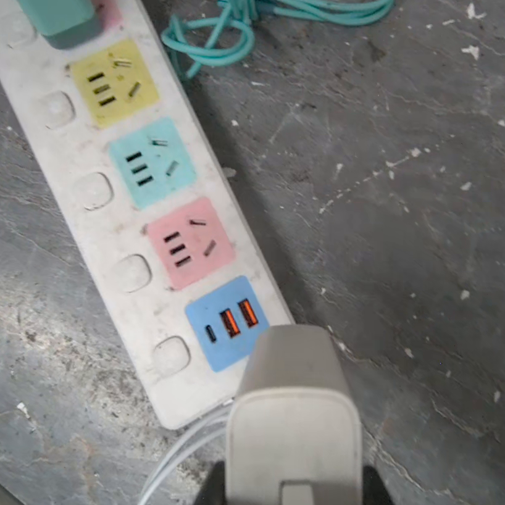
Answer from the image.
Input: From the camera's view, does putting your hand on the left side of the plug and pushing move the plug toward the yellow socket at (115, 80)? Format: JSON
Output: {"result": "no"}
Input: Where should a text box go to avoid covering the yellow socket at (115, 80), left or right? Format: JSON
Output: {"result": "right"}
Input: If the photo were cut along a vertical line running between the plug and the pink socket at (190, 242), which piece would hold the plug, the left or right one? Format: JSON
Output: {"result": "right"}
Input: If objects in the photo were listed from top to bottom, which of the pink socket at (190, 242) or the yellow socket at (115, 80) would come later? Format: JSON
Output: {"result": "the pink socket"}
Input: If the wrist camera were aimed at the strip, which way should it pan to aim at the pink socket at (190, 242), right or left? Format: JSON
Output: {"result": "right"}
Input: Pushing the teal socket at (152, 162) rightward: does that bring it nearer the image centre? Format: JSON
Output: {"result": "yes"}
